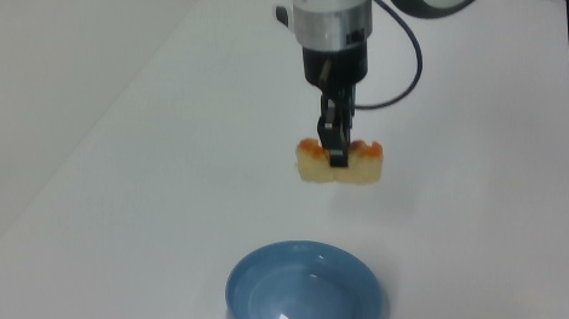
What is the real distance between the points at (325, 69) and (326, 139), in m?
0.090
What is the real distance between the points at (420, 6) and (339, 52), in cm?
13.8
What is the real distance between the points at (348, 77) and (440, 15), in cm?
14.4
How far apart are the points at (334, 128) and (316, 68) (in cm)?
7.4
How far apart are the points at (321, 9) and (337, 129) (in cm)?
14.5
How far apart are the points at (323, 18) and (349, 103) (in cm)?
12.8
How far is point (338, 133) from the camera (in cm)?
87.1
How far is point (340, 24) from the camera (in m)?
0.807
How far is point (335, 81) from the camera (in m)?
0.857
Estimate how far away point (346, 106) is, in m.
0.892
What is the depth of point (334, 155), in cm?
93.6
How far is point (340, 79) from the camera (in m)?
0.854
